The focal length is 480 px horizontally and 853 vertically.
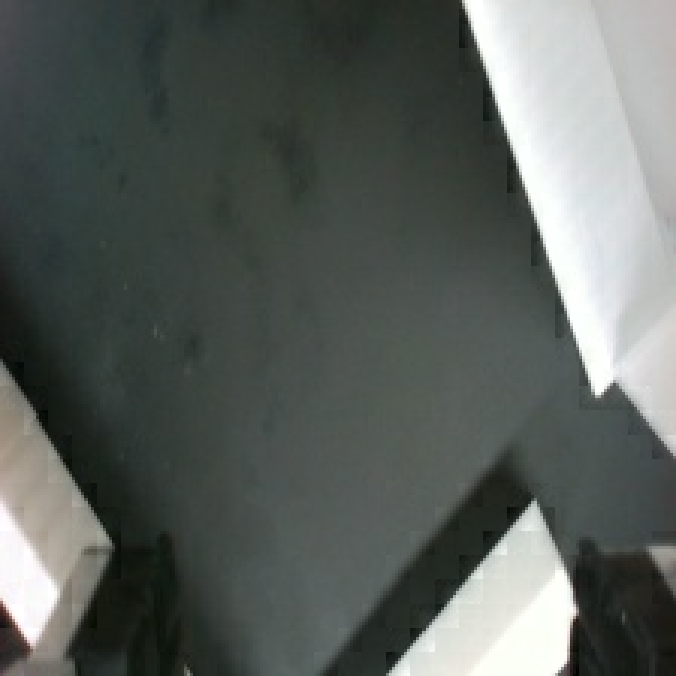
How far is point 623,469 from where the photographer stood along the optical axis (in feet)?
0.659

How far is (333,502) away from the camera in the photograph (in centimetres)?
20.7

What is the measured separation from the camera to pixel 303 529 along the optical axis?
210 mm

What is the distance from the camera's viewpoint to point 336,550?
8.32 inches

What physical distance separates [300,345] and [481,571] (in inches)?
3.79

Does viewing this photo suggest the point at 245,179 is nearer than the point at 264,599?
Yes

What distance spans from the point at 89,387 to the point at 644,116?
0.227m

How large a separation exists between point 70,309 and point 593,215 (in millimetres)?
208

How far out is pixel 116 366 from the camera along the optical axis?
0.199 m

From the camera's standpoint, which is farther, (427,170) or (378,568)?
(378,568)

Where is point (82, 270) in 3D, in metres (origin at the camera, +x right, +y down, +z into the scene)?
(-0.105, -0.014, 0.193)

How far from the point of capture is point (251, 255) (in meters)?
0.190

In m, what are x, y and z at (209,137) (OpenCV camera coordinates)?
(-0.051, -0.042, 0.183)

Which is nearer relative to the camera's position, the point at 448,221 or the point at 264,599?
the point at 448,221

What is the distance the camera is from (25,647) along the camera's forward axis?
22.3 cm

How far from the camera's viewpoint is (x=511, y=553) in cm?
20.1

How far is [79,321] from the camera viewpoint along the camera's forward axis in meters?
0.197

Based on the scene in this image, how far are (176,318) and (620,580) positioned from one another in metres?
0.166

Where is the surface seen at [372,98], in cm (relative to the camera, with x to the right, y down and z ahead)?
(1.1, -5.0, 17.9)

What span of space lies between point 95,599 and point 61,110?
147 millimetres

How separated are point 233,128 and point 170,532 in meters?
0.104
